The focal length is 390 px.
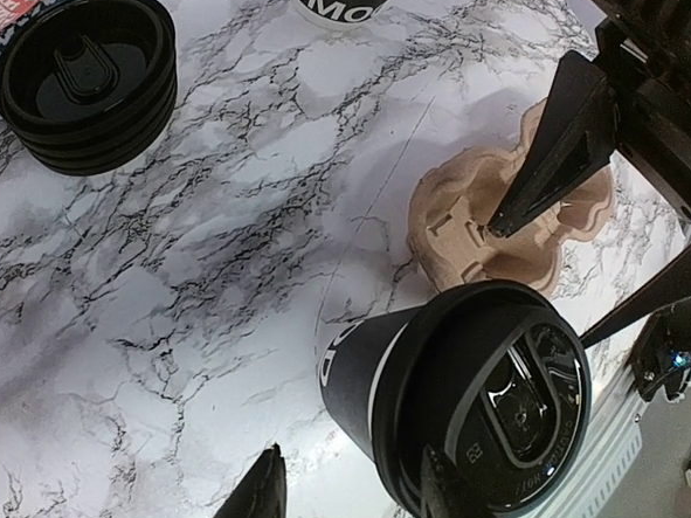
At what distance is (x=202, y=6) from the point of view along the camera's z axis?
0.214m

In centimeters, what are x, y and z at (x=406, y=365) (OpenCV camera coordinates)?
(1.7, 2.9, 10.5)

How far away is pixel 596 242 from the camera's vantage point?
1.034 ft

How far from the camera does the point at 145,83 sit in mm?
138

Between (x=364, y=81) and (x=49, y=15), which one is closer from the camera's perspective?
(x=49, y=15)

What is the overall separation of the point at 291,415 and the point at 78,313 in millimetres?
125

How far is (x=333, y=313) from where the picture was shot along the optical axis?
21.7 centimetres

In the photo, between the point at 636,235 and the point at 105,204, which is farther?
the point at 636,235

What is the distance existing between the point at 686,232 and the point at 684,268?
0.528 m

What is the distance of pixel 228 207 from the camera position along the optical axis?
0.671 ft

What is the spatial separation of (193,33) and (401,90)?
146 mm

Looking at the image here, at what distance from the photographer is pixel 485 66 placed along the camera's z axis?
295 mm

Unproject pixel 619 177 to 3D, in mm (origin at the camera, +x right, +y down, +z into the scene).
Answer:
(295, -89, 350)

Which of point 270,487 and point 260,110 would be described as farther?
point 260,110

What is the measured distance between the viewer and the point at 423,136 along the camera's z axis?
25.7cm

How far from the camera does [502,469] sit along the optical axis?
100mm

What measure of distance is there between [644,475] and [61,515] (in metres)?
0.543
